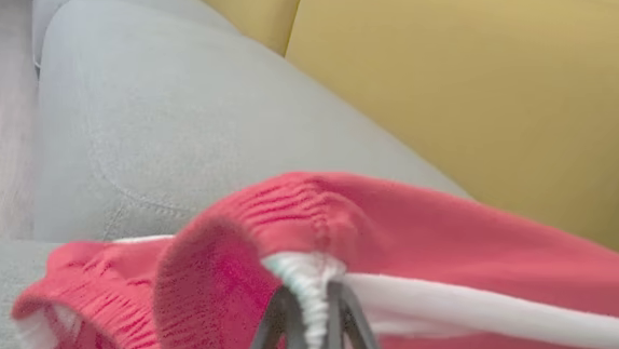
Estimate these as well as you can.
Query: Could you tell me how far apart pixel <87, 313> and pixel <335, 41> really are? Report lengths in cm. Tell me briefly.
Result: Close to 124.2 cm.
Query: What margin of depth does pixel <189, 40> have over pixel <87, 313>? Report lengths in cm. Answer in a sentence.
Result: It's 90.1 cm deeper.
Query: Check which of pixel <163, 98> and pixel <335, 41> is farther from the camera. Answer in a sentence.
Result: It would be pixel <335, 41>.
